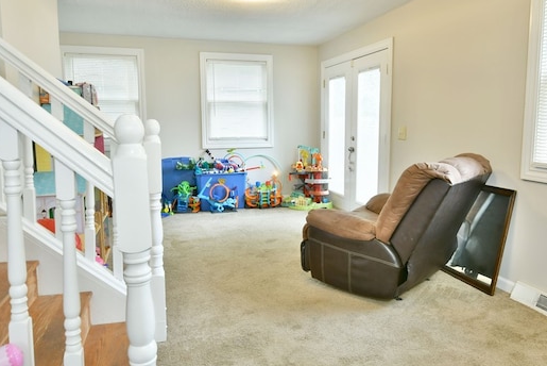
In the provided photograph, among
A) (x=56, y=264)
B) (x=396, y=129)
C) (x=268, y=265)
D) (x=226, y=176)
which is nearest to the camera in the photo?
(x=56, y=264)

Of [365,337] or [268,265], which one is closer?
[365,337]

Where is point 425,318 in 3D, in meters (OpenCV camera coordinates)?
(0.94, 0.84, 2.36)

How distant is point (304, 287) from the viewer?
9.38 ft

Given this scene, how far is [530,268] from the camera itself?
2.55 metres

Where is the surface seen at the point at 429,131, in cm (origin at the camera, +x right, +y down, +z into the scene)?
(144, -48, 346)

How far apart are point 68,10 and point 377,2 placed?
3173 mm

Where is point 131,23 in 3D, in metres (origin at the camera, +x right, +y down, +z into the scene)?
(-1.68, -1.89, 4.63)

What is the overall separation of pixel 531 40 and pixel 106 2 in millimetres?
3702

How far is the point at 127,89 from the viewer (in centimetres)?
539

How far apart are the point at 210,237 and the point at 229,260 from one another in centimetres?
77

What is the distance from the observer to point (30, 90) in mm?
2264

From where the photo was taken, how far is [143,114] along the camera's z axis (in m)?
5.45

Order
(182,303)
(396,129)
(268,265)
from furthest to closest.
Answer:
(396,129), (268,265), (182,303)

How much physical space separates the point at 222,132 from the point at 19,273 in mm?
4872

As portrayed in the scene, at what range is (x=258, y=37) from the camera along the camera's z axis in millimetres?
5366

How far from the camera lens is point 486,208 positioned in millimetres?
2841

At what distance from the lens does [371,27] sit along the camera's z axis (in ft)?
14.3

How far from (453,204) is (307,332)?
119 centimetres

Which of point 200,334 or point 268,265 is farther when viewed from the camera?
point 268,265

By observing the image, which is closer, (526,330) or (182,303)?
(526,330)

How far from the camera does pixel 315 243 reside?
9.23ft

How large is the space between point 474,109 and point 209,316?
248cm
